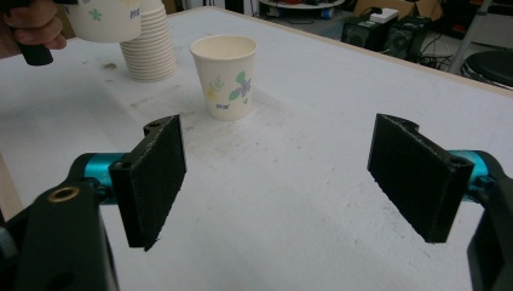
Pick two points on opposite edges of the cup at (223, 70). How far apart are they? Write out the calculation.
Actual span ~ 9.9 cm
Endpoints: (223, 35), (223, 119)
Span in pixels = 119 - 35 = 84 px
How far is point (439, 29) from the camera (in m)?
2.287
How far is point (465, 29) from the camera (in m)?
2.163
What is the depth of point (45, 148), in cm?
28.0
